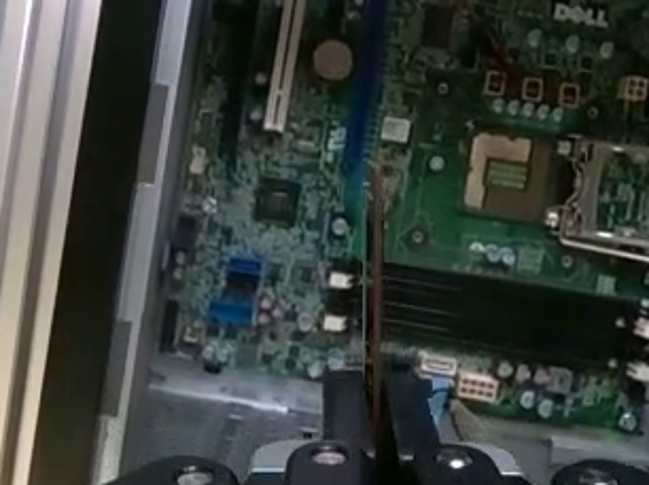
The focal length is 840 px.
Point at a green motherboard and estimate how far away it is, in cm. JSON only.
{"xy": [365, 49], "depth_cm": 41.2}
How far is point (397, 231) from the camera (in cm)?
41.7
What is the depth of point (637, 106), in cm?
41.0
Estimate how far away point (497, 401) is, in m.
0.416
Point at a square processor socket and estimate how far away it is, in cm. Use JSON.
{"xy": [512, 172], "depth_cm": 41.4}
